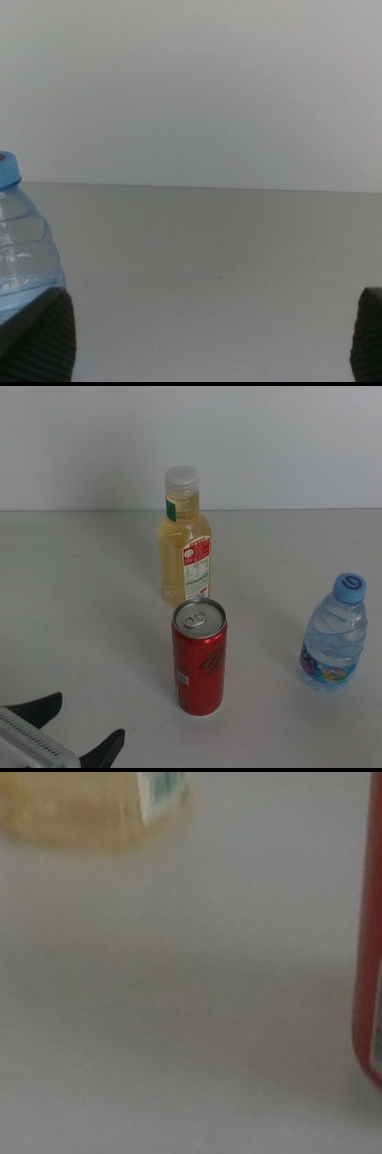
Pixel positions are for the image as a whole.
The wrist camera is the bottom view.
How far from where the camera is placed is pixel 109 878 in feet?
1.105

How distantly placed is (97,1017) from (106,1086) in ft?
0.089

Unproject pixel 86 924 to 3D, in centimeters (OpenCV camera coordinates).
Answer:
(-3.1, -1.1, 31.7)

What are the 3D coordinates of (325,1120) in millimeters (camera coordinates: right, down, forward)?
(32, 38, 248)

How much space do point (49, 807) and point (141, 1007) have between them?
0.327 feet

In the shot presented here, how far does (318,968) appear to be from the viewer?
29.5 cm

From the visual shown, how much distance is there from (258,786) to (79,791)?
0.072 metres

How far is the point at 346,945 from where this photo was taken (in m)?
0.303

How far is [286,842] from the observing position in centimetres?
35.1

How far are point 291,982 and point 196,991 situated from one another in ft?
0.087

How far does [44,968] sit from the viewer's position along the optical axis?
0.985 ft

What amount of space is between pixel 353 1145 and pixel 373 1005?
3.6cm

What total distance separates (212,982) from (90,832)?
0.088 m

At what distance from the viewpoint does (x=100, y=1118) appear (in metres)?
0.251

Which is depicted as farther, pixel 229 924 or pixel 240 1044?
pixel 229 924

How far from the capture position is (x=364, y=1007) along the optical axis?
0.235 metres

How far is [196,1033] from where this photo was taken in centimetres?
27.5

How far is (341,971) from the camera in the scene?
11.56 inches

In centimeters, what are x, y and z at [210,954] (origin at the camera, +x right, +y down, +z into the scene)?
(0.6, -0.2, 30.2)

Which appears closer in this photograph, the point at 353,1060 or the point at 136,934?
the point at 353,1060
